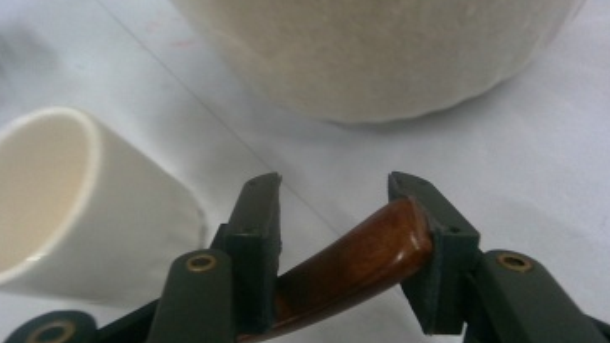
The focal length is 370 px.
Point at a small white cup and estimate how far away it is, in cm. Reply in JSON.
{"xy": [73, 221], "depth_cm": 10.5}
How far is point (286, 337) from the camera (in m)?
0.141
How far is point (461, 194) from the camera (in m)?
0.143
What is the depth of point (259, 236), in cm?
7.4
